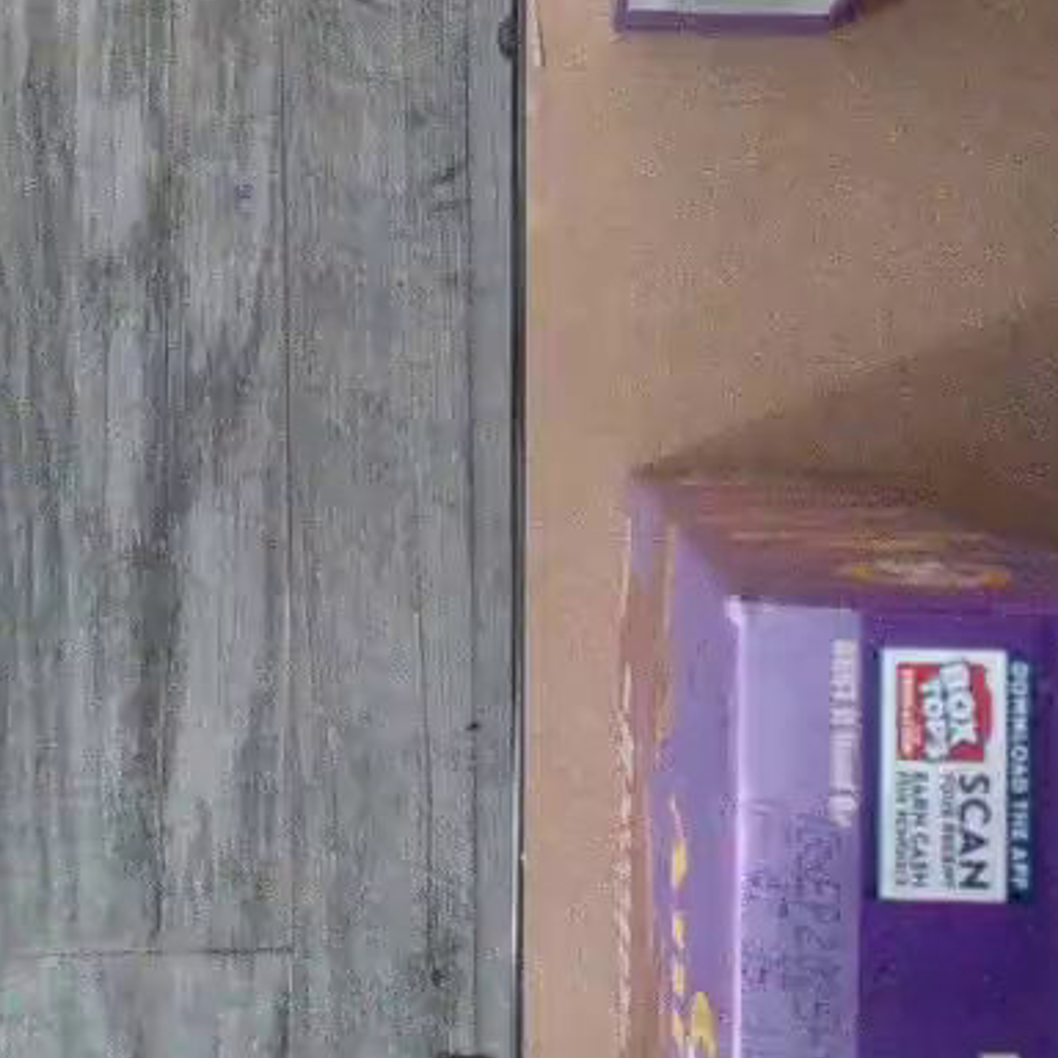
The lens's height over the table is 37 centimeters.
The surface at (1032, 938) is 20 centimeters above the table.
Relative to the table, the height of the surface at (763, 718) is 20 centimeters.
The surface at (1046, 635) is 20 centimeters above the table.
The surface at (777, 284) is 0 centimeters above the table.
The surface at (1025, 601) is 20 centimeters above the table.
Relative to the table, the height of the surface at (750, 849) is 20 centimeters.
